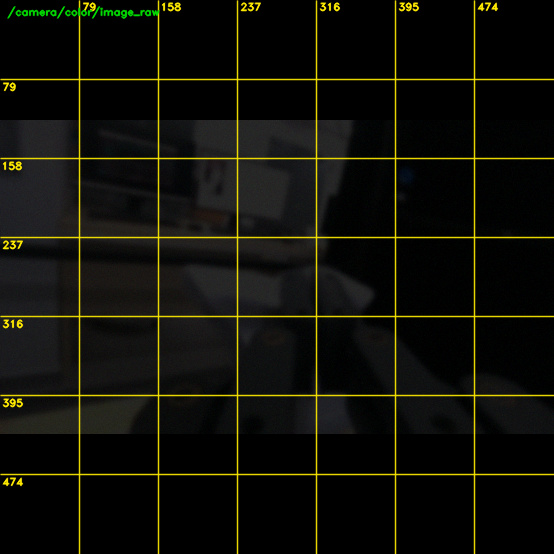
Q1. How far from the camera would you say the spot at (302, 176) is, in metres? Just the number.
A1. 3.93

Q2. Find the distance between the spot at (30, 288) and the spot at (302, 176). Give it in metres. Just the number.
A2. 3.42

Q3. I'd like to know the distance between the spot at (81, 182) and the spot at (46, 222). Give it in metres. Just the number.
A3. 0.41

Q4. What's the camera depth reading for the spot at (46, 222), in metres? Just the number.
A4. 1.12

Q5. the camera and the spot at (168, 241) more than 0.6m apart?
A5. Yes

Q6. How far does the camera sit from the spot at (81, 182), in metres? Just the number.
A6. 1.42

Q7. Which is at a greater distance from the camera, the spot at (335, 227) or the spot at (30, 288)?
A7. spot at (335, 227)

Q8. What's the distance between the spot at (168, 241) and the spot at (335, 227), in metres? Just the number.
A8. 0.88

